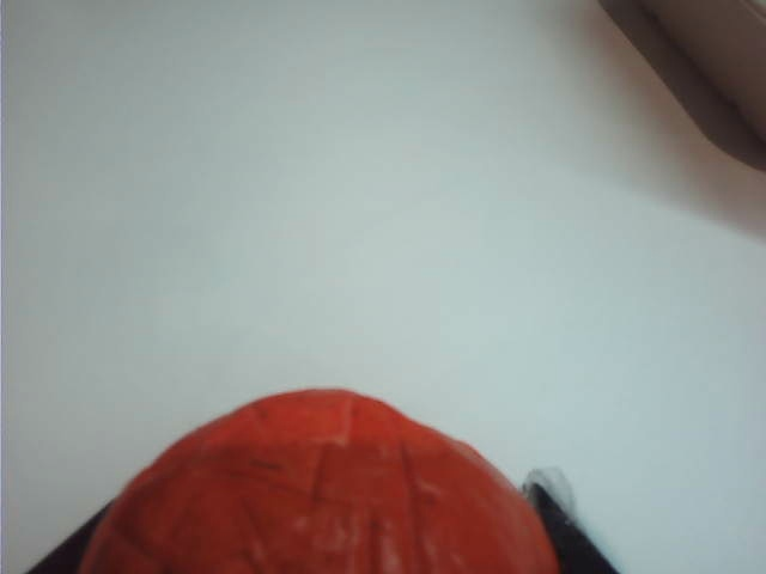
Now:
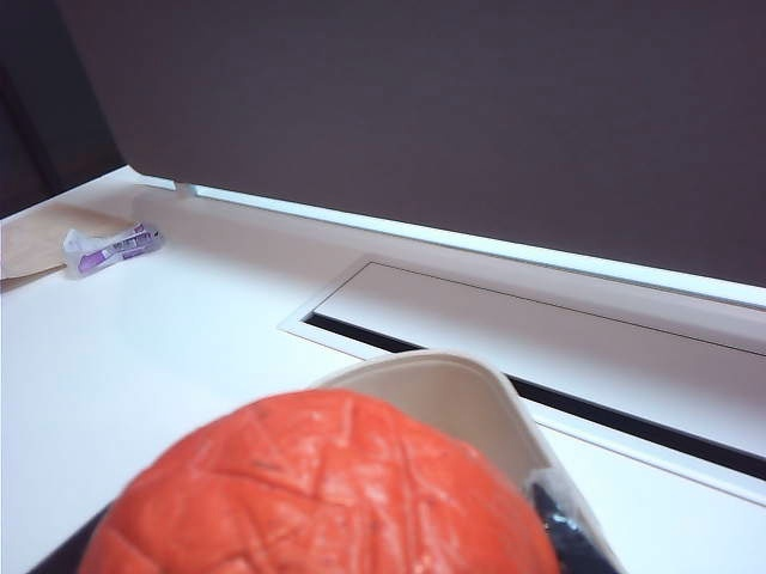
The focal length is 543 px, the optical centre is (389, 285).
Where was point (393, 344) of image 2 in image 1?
out of view
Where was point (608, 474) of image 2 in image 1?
out of view
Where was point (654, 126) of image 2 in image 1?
out of view
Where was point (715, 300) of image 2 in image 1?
out of view
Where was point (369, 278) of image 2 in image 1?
out of view
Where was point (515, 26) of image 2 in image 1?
out of view
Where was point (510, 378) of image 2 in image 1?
out of view
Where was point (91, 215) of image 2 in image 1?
out of view
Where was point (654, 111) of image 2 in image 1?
out of view
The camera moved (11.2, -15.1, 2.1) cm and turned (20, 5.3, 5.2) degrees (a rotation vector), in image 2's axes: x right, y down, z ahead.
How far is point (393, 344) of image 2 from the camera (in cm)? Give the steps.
Same point in image 1: out of view, so can't triangulate
Depth by eye ≈ 37.5 cm
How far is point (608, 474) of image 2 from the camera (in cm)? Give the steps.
Same point in image 1: out of view, so can't triangulate
Depth by eye ≈ 26.7 cm
